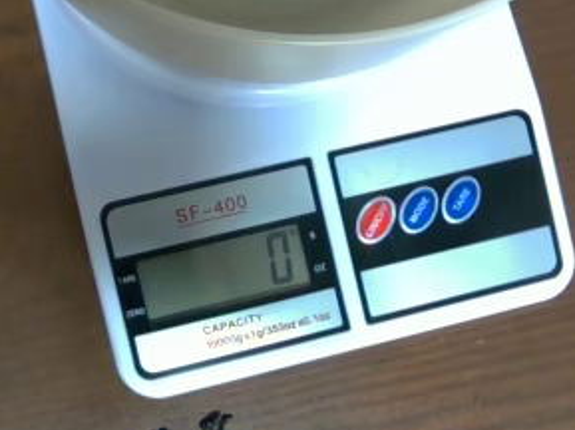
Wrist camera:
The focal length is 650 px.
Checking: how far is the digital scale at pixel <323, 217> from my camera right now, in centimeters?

The distance from the camera to the digital scale at pixel <323, 217> is 20.2 cm.

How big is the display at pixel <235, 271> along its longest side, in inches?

The estimate for the length of the display at pixel <235, 271> is 2.0 in.

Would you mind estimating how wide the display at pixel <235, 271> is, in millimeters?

In reality, the display at pixel <235, 271> is 19 mm wide.

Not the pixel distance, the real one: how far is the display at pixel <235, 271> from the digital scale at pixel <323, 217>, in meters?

The 3D distance between the display at pixel <235, 271> and the digital scale at pixel <323, 217> comes to 0.032 m.

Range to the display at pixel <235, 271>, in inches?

The display at pixel <235, 271> is at a depth of 7.9 in.

